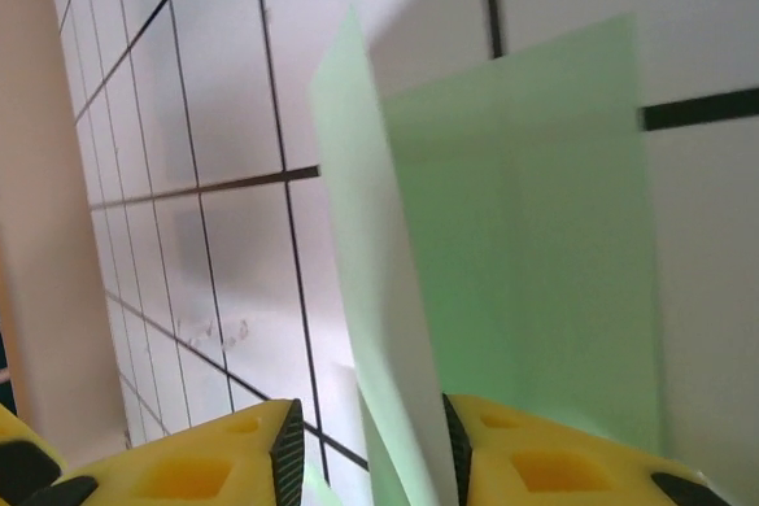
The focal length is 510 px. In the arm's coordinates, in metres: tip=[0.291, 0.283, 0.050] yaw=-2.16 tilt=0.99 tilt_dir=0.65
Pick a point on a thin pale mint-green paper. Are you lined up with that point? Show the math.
Thin pale mint-green paper: pixel (519, 156)
Going straight down, the gripper lands at: (510, 366)
Gap right in the image ≈ 0.001 m
Gap up in the image ≈ 0.047 m
Image right, in the arm's axes = (cos(yaw), sin(yaw)) = (cos(-2.16), sin(-2.16)) = (-0.556, -0.831)
Image up, in the arm's axes = (-sin(yaw), cos(yaw)) = (0.831, -0.556)
Move = gap right × image right + gap up × image up = 0.001 × (-0.556, -0.831) + 0.047 × (0.831, -0.556) = (0.039, -0.027) m
New position = tip + move = (0.291, 0.283) + (0.039, -0.027) = (0.330, 0.256) m
Length of the move = √(0.039² + (-0.027)²) = 0.047 m
Lined up (within 0.02 m)? 0.047 ≥ 0.02, so no
